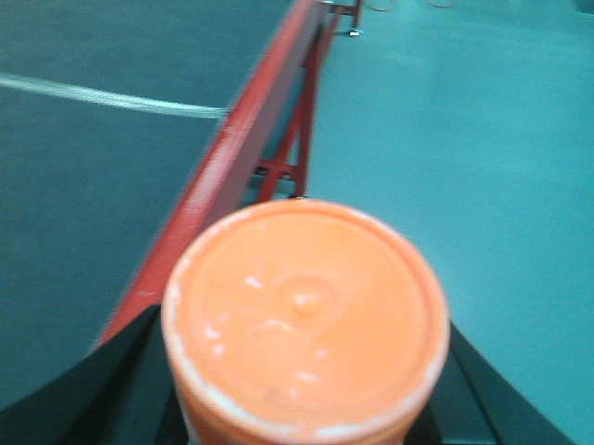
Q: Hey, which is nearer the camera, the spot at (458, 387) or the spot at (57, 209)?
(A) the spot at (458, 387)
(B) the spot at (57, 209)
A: (A)
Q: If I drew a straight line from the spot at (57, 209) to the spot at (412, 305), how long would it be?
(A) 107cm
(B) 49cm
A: (B)
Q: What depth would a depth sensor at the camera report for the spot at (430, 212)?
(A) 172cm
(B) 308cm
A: (A)
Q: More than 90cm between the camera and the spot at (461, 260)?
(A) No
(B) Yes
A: (B)
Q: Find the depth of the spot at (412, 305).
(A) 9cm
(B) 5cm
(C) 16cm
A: (A)
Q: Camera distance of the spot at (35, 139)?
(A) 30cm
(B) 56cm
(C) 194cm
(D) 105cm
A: (B)
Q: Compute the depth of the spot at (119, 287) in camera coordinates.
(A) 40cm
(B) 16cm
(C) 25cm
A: (A)
